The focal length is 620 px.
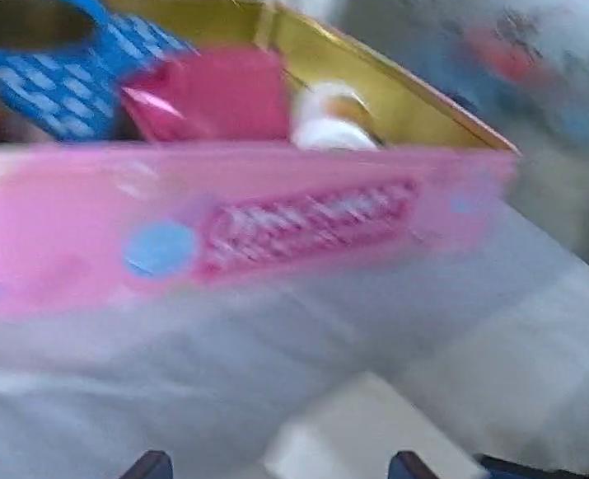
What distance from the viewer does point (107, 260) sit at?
0.696 ft

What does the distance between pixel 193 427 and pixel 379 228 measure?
13.7 cm

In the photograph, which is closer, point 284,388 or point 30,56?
point 284,388

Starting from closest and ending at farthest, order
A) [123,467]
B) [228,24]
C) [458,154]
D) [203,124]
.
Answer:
[123,467]
[458,154]
[203,124]
[228,24]

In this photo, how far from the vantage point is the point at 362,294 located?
0.921 ft

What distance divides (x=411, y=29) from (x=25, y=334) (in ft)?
1.68

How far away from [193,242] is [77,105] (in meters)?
0.12

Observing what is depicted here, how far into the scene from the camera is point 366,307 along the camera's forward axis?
0.27m

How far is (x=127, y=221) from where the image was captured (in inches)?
8.16

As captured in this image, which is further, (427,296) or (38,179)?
(427,296)

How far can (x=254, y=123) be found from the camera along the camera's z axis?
1.137 ft

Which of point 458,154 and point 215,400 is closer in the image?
point 215,400

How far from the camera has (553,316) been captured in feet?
1.07

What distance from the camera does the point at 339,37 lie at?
1.483ft

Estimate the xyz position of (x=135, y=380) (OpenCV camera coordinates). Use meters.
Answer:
(-0.053, 0.046, 0.197)

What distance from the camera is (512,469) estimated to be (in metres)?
0.18

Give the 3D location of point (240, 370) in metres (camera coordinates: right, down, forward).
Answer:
(-0.019, 0.047, 0.216)

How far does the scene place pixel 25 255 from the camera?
19.2cm

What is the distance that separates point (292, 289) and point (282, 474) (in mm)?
99

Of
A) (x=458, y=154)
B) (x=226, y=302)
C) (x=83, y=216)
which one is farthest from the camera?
(x=458, y=154)

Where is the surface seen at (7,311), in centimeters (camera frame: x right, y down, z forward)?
(-10.1, 2.3, 20.0)

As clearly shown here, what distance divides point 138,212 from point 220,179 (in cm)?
3.1

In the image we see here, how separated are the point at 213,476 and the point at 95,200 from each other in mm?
96
